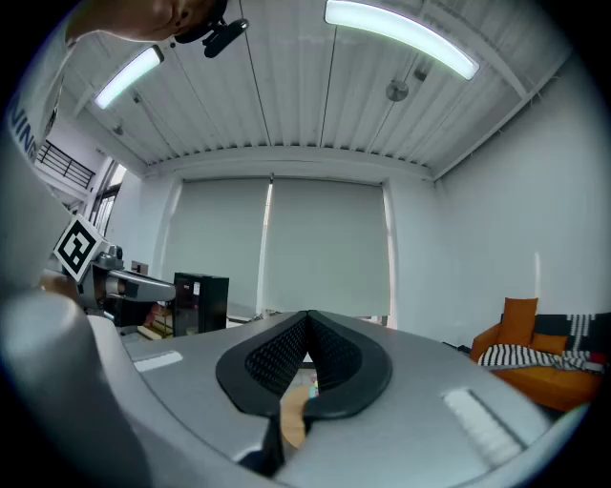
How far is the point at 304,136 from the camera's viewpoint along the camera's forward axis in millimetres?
1742

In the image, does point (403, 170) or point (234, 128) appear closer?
point (234, 128)

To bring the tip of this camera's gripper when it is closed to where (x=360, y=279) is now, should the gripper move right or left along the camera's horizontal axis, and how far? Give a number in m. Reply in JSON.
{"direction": "right", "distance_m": 0.709}

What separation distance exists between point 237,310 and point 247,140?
2.454m

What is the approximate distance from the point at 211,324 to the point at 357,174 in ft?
8.702

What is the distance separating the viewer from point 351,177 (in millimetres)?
2102

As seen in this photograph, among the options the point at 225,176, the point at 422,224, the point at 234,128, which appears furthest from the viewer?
the point at 225,176

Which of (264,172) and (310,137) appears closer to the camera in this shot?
(310,137)

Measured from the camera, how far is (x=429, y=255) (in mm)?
1678

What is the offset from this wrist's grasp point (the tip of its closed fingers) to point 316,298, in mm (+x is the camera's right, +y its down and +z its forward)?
(128, 678, 1644)

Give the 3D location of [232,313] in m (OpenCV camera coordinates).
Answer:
(-1.016, 0.981, 1.716)

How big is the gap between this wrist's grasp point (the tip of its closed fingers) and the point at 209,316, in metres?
1.463

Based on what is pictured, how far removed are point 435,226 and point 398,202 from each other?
74.4 cm

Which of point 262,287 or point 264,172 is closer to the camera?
point 262,287

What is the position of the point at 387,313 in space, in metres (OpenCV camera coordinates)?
(1.084, 0.974, 1.683)

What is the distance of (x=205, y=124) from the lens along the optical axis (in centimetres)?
141.8

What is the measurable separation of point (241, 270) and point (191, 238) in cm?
103.1

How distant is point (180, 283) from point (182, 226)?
1.434m

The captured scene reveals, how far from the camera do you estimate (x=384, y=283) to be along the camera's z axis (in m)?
1.775

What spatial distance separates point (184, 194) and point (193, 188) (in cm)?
21.0

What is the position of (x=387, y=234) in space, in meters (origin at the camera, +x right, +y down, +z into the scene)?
(1.163, -0.093, 1.930)

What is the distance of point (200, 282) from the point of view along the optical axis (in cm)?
104.4

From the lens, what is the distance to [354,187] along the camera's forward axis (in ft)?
6.886

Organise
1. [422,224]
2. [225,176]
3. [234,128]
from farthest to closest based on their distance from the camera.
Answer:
[225,176], [422,224], [234,128]

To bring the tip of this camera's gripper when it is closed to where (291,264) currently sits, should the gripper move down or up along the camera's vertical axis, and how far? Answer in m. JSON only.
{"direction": "down", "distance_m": 0.249}

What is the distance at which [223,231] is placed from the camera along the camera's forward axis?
6.383 feet

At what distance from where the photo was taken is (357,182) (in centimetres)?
211.7
